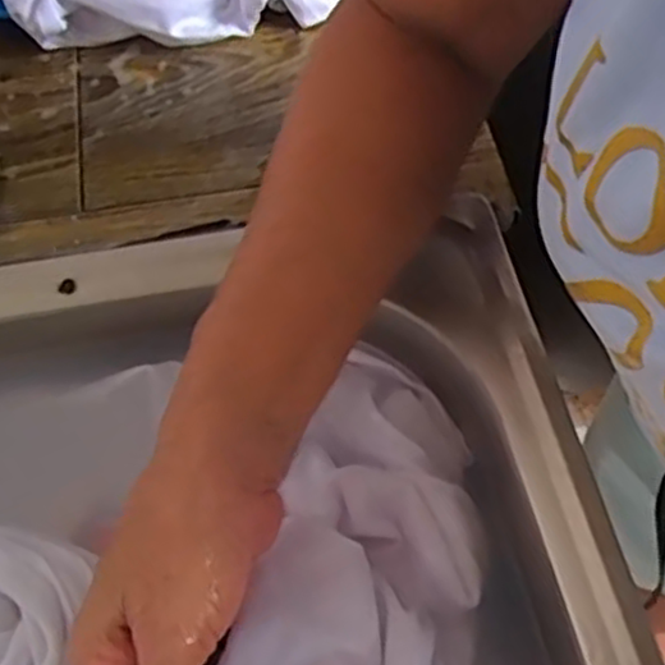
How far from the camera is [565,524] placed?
13.04 inches

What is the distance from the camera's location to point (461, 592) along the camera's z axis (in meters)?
0.34

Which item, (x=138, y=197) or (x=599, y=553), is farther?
(x=138, y=197)

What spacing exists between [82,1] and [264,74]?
0.11m

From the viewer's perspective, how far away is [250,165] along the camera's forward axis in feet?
1.48

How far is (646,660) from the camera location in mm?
298

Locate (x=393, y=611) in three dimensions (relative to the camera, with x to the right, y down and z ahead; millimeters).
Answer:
(24, 110, 328)

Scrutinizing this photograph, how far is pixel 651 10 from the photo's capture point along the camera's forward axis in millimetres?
198

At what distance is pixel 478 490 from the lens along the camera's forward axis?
392 mm

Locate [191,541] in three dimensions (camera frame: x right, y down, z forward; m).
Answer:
(-0.045, 0.067, 0.265)

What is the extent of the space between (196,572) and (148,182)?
247 mm

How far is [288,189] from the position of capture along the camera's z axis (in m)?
0.33

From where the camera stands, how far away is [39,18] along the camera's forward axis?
0.49m

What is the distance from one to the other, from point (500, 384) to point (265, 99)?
0.725 ft

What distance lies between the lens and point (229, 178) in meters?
0.45

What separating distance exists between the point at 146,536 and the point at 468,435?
18.5cm

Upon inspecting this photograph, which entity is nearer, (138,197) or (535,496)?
(535,496)

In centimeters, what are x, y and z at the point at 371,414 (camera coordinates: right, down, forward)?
(1.8, 3.9, 39.6)

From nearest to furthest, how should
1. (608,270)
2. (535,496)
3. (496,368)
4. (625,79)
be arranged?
1. (625,79)
2. (608,270)
3. (535,496)
4. (496,368)

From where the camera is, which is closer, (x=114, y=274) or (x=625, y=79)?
(x=625, y=79)

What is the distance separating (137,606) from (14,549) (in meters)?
0.12

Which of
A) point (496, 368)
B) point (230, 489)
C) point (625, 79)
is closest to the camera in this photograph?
point (625, 79)

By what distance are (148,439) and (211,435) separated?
0.428 ft
